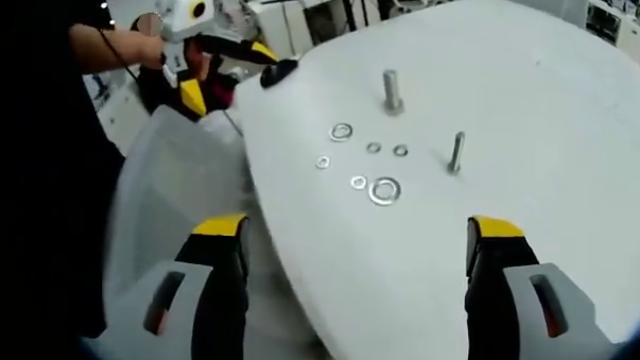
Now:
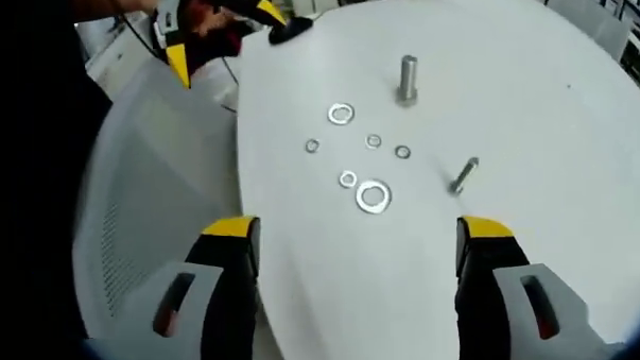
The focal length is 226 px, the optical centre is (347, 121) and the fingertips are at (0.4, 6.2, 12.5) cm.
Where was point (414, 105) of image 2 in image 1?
[402, 112]
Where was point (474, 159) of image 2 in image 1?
[461, 134]
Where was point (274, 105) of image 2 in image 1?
[279, 138]
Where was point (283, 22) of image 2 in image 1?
[276, 60]
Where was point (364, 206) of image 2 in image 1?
[377, 200]
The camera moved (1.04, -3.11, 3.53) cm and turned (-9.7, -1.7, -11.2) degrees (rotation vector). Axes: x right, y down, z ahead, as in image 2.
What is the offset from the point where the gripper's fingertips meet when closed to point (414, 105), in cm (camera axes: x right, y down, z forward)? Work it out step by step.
Match in image 1: (402, 112)
Lens distortion: small
Without the rotation = (402, 112) rotated by (9.7, 1.7, 11.2) degrees = (415, 85)
Parallax in y = 85 − 105 = -20 px
Pixels from centre = 85 − 121 = -36 px
Depth = (focal length × move down − pixels from centre × move ahead) ÷ parallax = (226 × (-3.11) − (-36) × 3.53) ÷ (-20) = (-702.86 − (-127.08)) ÷ (-20) = -575.78 ÷ (-20) = 28.8 cm
Right of the camera ≈ 8.8 cm
Down from the camera ≈ -2.1 cm
From the fingertips = (right, down, depth) − fingertips = (8.8, -2.1, 28.8) − (0.4, 6.2, 12.5) = (8.4, -8.3, 16.3) cm
Is that point where the fingertips would close? no
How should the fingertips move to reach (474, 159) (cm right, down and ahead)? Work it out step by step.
Match in image 1: (461, 134)
Lens distortion: significant, but it mostly cancels in the depth
Without the rotation = (461, 134) rotated by (9.7, 1.7, 11.2) degrees = (468, 119)
Parallax in y = 119 − 159 = -40 px
Pixels from centre = 119 − 121 = -2 px
Depth = (focal length × move down − pixels from centre × move ahead) ÷ parallax = (226 × (-3.11) − (-2) × 3.53) ÷ (-40) = (-702.86 − (-7.06)) ÷ (-40) = -695.8 ÷ (-40) = 17.4 cm
Right of the camera ≈ 11.2 cm
Down from the camera ≈ 3.3 cm
From the fingertips = (right, down, depth) − fingertips = (11.2, 3.3, 17.4) − (0.4, 6.2, 12.5) = (10.8, -2.9, 4.9) cm
Is that point where the fingertips would close? no
